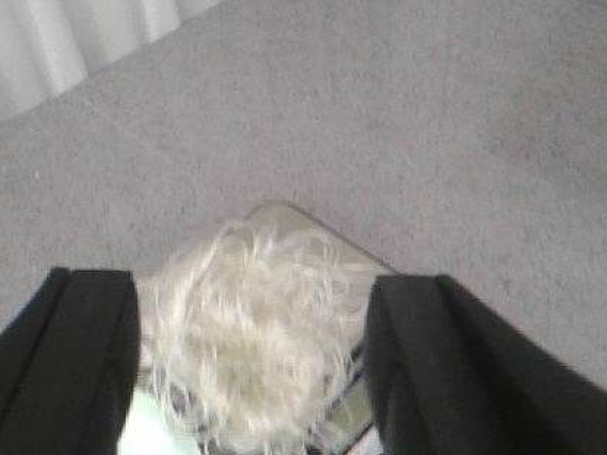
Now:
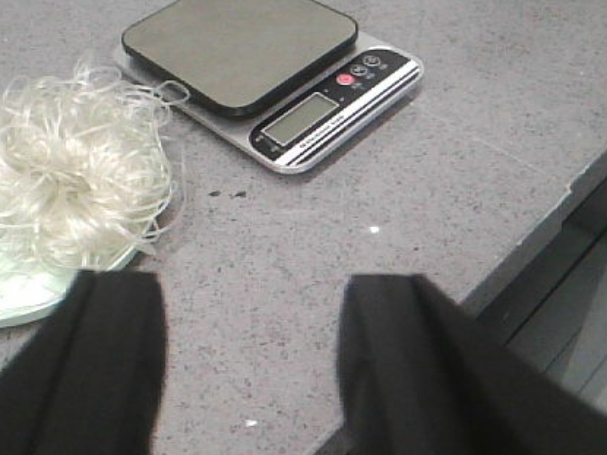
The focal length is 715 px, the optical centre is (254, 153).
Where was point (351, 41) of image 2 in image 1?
hidden
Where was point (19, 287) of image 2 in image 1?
out of view
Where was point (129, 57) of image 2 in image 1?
hidden
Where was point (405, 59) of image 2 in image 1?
hidden
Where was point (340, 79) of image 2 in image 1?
hidden
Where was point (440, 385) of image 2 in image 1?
on the gripper
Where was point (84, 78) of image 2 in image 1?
hidden
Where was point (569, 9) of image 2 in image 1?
out of view
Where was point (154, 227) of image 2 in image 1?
out of view
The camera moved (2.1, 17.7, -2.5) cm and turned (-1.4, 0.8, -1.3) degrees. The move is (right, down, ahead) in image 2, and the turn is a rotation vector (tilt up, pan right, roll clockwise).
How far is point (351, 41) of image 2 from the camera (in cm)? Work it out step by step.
In image 1: hidden, so can't triangulate
Estimated depth ≈ 52.1 cm
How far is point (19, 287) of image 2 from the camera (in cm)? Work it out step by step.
In image 1: out of view, so can't triangulate
Estimated depth ≈ 39.9 cm
